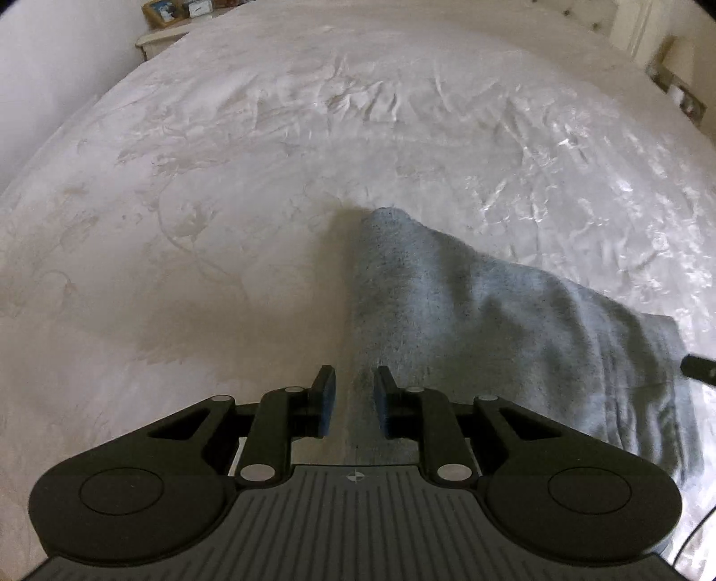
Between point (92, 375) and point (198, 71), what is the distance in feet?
1.757

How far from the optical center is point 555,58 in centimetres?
62.0

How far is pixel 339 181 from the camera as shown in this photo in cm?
29.0

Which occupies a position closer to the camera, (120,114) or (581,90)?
(120,114)

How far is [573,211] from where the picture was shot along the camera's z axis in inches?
11.64

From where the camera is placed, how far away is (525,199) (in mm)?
296

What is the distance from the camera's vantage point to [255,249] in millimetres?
249

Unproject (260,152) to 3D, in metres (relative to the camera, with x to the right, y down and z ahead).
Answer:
(-0.099, -0.155, 0.310)

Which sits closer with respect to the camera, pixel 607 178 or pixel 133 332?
pixel 133 332

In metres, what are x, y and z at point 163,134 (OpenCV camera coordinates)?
(-0.245, -0.214, 0.334)

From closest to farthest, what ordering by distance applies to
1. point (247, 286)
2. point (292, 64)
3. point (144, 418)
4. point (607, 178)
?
point (144, 418), point (247, 286), point (607, 178), point (292, 64)

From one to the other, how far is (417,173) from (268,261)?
0.166 m

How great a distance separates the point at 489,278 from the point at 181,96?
499mm

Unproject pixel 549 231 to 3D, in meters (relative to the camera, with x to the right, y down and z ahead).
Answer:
(0.184, -0.069, 0.278)

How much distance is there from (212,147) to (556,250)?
1.203ft

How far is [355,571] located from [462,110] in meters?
0.476

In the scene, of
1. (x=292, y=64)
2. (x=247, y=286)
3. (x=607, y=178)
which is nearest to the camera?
(x=247, y=286)

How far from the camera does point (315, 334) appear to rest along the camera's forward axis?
0.216 m

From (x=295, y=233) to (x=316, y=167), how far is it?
3.39 inches

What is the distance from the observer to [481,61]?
505mm

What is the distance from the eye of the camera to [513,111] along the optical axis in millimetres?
397

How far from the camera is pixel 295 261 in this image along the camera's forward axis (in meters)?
0.244

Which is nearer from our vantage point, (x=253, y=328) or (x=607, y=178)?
(x=253, y=328)
